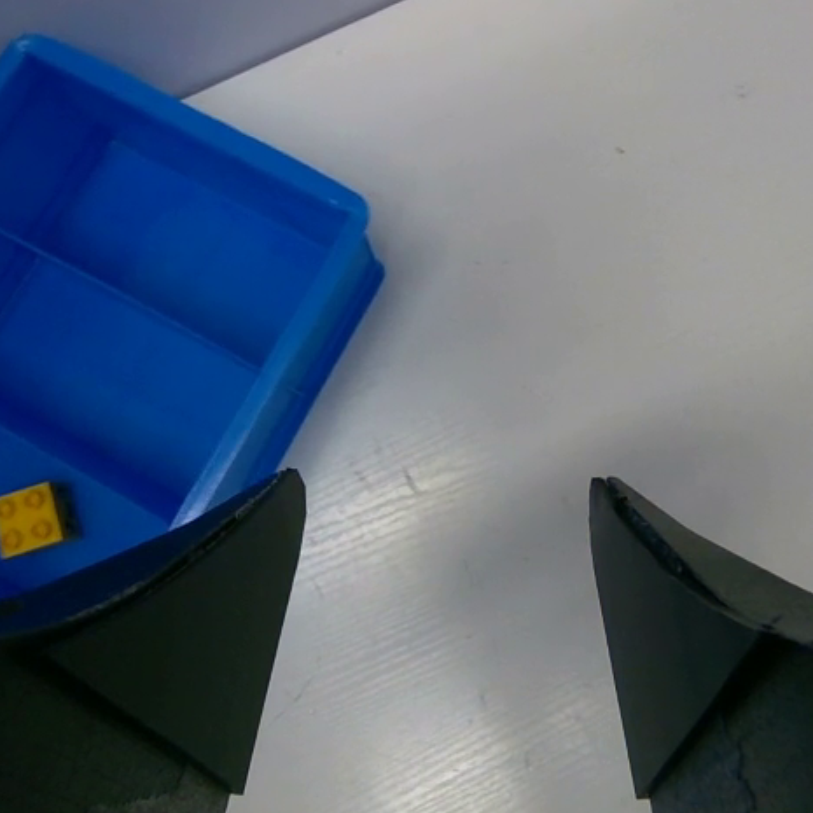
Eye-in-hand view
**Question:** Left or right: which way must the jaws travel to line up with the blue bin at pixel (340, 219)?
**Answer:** left

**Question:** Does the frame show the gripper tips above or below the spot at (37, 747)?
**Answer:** above

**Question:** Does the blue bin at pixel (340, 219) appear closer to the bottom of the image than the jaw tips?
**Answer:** no

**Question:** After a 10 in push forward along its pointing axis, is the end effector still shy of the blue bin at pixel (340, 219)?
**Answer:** no

